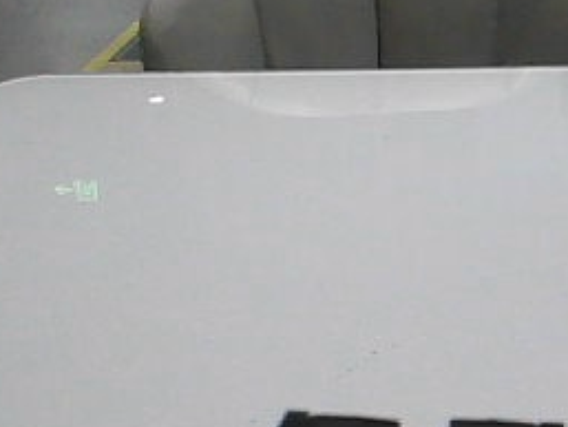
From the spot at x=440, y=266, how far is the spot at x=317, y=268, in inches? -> They're about 2.6 inches apart.
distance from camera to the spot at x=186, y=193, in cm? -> Its depth is about 68.6 centimeters.
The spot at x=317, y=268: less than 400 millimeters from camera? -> No
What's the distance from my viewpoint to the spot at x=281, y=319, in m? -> Roughly 0.522 meters.
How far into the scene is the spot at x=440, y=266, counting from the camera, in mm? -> It's 565 millimeters away.
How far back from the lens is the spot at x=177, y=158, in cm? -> 74.5 centimeters, roughly.
